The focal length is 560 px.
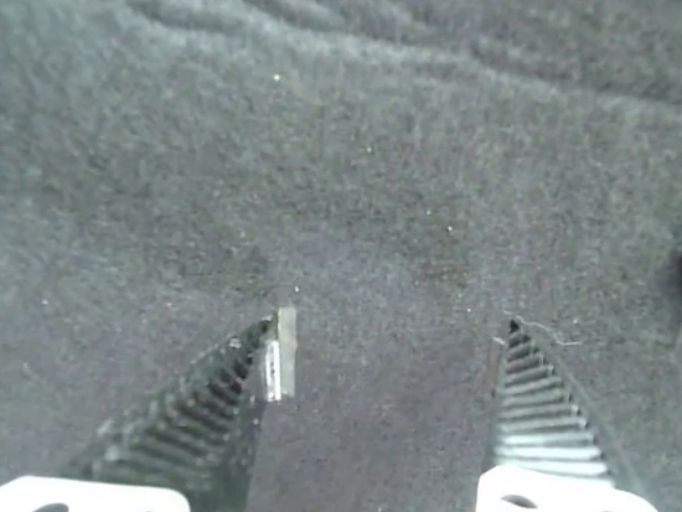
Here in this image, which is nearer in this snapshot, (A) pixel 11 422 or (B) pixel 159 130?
(B) pixel 159 130

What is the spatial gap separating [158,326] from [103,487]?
65 mm

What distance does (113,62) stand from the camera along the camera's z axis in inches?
4.53

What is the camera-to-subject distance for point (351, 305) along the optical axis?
140mm

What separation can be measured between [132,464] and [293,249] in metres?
0.060

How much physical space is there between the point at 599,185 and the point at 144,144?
102mm

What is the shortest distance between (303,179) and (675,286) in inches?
3.72

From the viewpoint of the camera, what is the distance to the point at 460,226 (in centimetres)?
13.1

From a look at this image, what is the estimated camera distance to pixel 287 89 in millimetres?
117

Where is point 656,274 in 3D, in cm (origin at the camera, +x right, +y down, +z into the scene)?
(7.7, 0.4, 13.6)

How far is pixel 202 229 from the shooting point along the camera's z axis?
0.131 m

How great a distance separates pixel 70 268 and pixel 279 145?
2.35 inches

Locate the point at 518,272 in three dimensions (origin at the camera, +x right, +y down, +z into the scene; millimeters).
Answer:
(43, 4, 136)

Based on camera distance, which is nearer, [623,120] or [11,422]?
[623,120]

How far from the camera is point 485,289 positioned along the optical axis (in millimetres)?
138

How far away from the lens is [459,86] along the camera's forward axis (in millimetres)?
117

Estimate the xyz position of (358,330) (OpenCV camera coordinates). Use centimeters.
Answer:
(0.5, 1.9, 14.3)

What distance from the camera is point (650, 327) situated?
0.143m

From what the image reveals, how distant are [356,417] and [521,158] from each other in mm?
82

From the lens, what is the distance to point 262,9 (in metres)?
0.110
